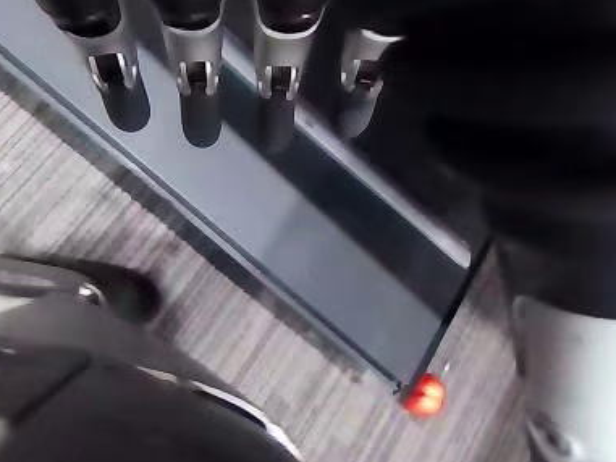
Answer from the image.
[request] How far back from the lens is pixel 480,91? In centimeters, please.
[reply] 7
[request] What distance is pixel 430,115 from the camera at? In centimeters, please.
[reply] 8
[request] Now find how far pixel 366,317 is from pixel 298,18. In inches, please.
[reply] 18
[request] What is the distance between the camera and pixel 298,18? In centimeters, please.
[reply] 12
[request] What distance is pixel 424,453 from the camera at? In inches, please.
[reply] 28
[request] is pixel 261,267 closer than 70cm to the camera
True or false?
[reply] true
